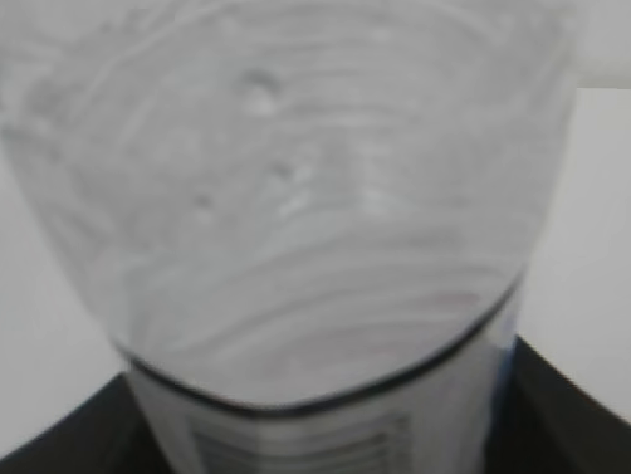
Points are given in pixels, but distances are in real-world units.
Report the point-to-point distance between the spot at pixel [538, 235] and the spot at pixel [531, 296]. Use a full sentence.
In the real scene, the spot at pixel [538, 235] and the spot at pixel [531, 296] are separated by 43 mm, point to point.
Distance of the spot at pixel [106, 351] relative to the spot at pixel [630, 245]? Use a full sentence.
The actual distance between the spot at pixel [630, 245] and the spot at pixel [106, 351] is close to 251 mm.
Quick check: how far is the spot at pixel [598, 226] from the spot at pixel [6, 360]? Reply in plain English.
Straight-line distance, the spot at pixel [598, 226] to the spot at pixel [6, 360]: 291 mm.
Give me the depth of the spot at pixel [538, 235]. Use a full sentence.
The distance between the lens and the spot at pixel [538, 235] is 310 mm.
How far from the camera would you say the spot at pixel [576, 355] is? Use a full sentence.
The distance from the camera to the spot at pixel [576, 355] is 252 mm.
How far into the scene is the spot at pixel [630, 245], counting from the camera? Use a full sentence.
The spot at pixel [630, 245] appears at a camera distance of 293 mm.
Checking: how far is the spot at pixel [598, 226] from my camera right now? Use a full sentence.
The camera is separated from the spot at pixel [598, 226] by 305 mm.
Is the spot at pixel [106, 351] more distant from the camera than 600 mm?
No.
